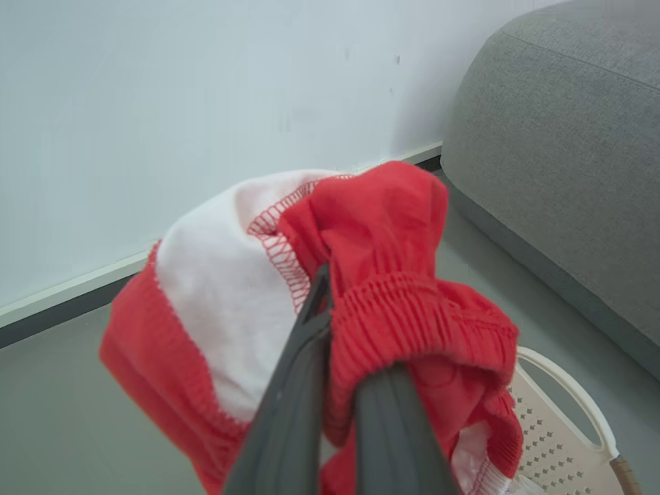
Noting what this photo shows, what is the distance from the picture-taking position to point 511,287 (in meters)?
0.511

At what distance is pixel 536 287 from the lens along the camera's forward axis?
505 millimetres

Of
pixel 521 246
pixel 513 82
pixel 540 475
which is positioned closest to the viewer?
pixel 540 475

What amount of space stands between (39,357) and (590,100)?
763 mm

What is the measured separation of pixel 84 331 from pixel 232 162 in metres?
0.336

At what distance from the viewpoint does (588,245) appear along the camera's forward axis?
0.364 meters

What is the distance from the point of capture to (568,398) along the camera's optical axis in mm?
397

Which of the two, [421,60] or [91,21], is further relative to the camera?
[421,60]

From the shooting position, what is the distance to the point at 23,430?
0.391 meters

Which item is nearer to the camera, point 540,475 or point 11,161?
point 540,475

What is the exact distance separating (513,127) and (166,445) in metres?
0.571

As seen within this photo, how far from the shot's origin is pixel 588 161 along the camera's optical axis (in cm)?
33.9

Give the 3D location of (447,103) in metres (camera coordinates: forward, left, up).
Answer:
(0.611, -0.218, 0.266)

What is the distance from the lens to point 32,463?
0.367 meters

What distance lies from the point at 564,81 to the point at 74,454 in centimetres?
70.3

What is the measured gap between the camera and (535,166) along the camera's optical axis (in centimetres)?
39.0

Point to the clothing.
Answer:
(391,317)

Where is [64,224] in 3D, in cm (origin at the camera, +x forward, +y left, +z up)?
(43.1, 34.7, 3.0)
